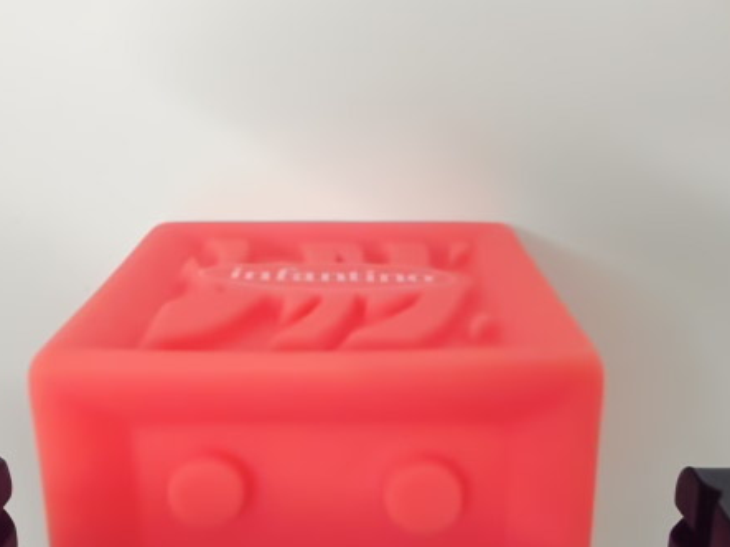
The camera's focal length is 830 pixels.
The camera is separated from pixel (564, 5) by 11.3 cm.
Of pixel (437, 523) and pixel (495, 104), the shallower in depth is pixel (437, 523).
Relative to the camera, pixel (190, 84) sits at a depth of 11.5 cm.
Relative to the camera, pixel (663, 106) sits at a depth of 11.7 cm.
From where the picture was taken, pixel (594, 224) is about 12.2 cm away.
